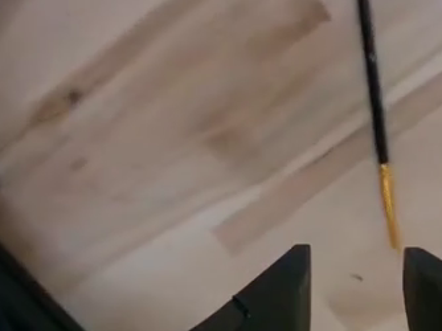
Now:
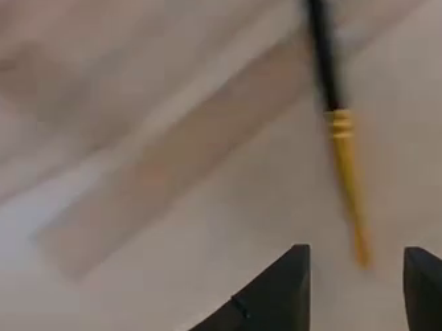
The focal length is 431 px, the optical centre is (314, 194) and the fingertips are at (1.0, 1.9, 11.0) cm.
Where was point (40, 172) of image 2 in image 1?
[223, 194]
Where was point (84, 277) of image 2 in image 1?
[235, 254]
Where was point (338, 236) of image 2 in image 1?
[379, 231]
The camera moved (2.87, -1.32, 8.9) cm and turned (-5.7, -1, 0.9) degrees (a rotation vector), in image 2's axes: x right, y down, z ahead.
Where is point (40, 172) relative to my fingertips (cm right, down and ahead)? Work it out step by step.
In image 1: (223, 194)
Lens distortion: small
With the camera's turn undone = (223, 194) rotated by (5.7, 1, -0.9) degrees = (230, 152)
Parallax in x = 230 - 40 = 190 px
Pixels from centre = 230 - 314 = -84 px
Depth = (focal length * move right - pixels from centre * move ahead) / parallax = (431 * 2.87 - (-84) * 8.9) / 190 = (1236.97 - (-747.6)) / 190 = 1984.57 / 190 = 10.4 cm
Right of the camera = (x - centre x) * depth / focal length = (40 - 314) * 10.4 / 431 = -6.6 cm
Down from the camera = (y - centre y) * depth / focal length = (172 - 194) * 10.4 / 431 = -0.5 cm
Offset = (right, down, depth) - fingertips = (-6.6, -0.5, 10.4) - (1.0, 1.9, 11.0) = (-7.6, -2.4, -0.6) cm
Is that point where the fingertips would close? no
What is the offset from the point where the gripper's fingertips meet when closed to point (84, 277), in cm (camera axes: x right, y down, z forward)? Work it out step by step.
In image 1: (235, 254)
Lens distortion: small
With the camera's turn undone = (235, 254) rotated by (5.7, 1, -0.9) degrees = (244, 212)
Parallax in x = 244 - 84 = 160 px
Pixels from centre = 244 - 314 = -70 px
Depth = (focal length * move right - pixels from centre * move ahead) / parallax = (431 * 2.87 - (-70) * 8.9) / 160 = (1236.97 - (-623)) / 160 = 1859.97 / 160 = 11.6 cm
Right of the camera = (x - centre x) * depth / focal length = (84 - 314) * 11.6 / 431 = -6.2 cm
Down from the camera = (y - centre y) * depth / focal length = (277 - 194) * 11.6 / 431 = 2.2 cm
Offset = (right, down, depth) - fingertips = (-6.2, 2.2, 11.6) - (1.0, 1.9, 11.0) = (-7.2, 0.3, 0.6) cm
Is that point where the fingertips would close? no
